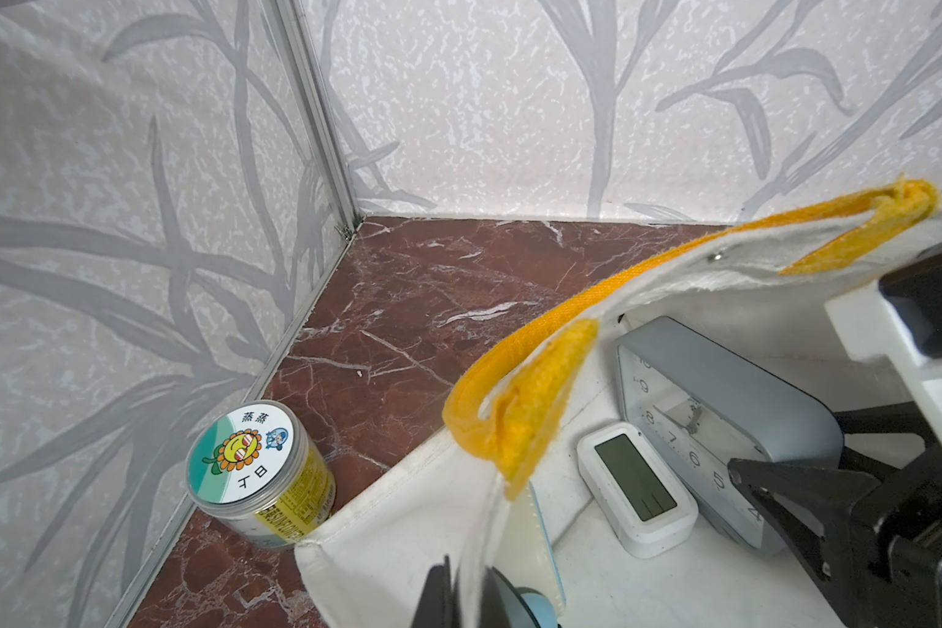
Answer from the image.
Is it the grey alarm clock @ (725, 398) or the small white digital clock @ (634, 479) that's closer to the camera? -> the grey alarm clock
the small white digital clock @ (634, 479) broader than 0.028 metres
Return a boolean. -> true
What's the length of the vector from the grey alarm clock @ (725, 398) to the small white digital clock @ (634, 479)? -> 9.5 centimetres
